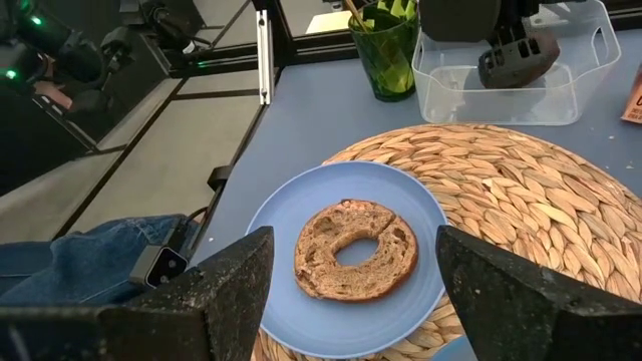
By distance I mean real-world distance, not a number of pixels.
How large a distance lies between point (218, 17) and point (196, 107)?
64.19 inches

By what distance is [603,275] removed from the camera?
0.837 ft

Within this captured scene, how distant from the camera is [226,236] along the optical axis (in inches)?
15.39

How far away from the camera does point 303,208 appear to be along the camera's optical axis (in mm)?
349

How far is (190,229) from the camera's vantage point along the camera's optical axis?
1.304 ft

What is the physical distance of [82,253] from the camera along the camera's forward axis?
452 millimetres

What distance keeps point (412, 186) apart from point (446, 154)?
80 mm

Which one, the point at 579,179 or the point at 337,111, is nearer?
the point at 579,179

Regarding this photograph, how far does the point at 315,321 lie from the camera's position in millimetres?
277

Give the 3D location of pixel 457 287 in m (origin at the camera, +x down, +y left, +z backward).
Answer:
(0.029, -0.038, -0.091)

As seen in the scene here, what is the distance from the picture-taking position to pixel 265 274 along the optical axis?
9.3 centimetres

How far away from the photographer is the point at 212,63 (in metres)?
0.665

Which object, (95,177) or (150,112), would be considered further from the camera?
(150,112)

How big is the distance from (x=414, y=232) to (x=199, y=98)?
2293 mm

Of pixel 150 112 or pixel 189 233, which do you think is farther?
pixel 150 112

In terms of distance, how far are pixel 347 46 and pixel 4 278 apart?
2.281 ft

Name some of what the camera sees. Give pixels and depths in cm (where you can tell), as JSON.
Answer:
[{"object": "light-blue plate", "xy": [281, 226], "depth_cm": 34.2}, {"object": "brown ring-shaped bread", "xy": [357, 249]}, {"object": "clear plastic container", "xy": [502, 105]}, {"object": "green cup", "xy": [386, 50], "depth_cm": 40.4}]

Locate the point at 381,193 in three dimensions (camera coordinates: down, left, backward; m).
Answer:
(0.010, -0.062, -0.335)
